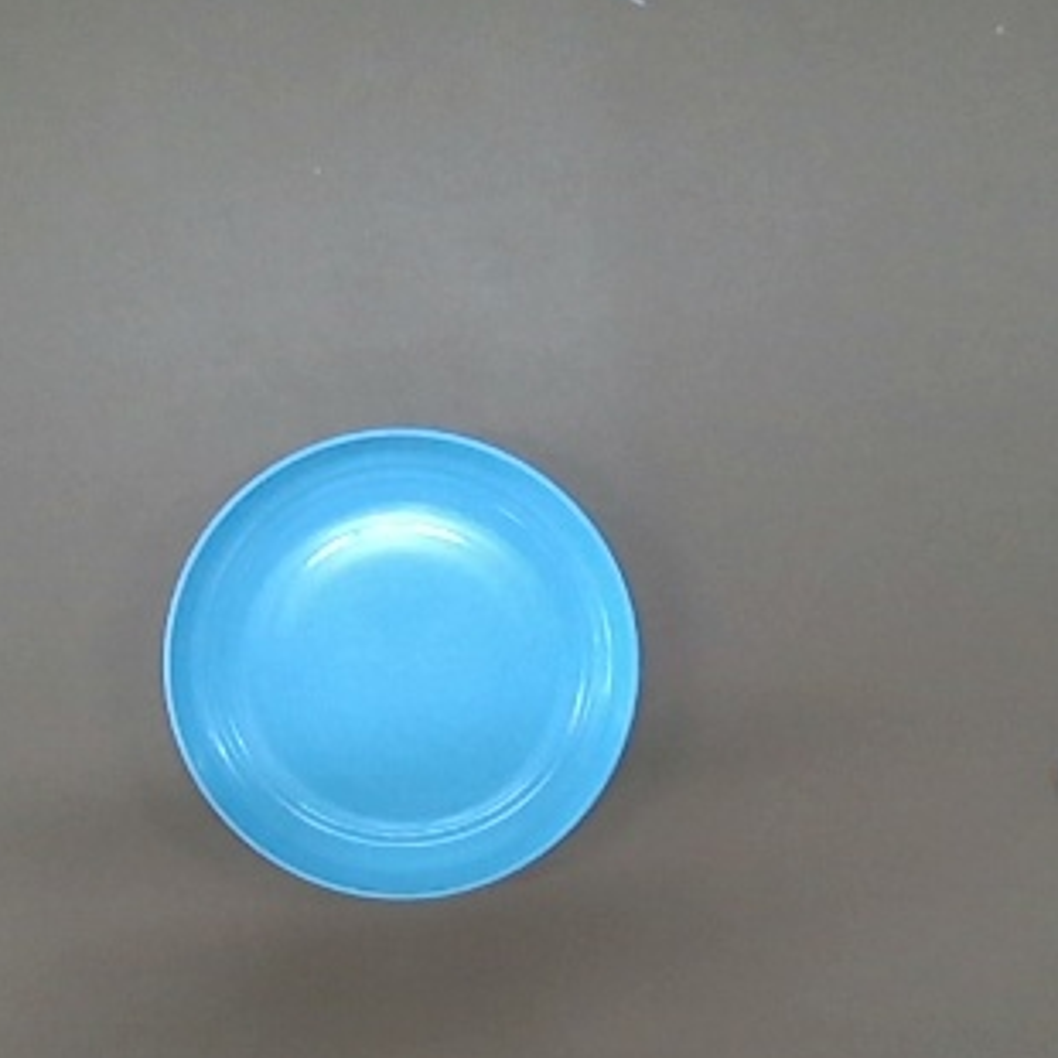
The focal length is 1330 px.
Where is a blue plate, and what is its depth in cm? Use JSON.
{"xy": [404, 622], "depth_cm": 56.5}
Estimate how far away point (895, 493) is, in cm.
56.5
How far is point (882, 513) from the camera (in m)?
0.566
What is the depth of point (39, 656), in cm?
56.9
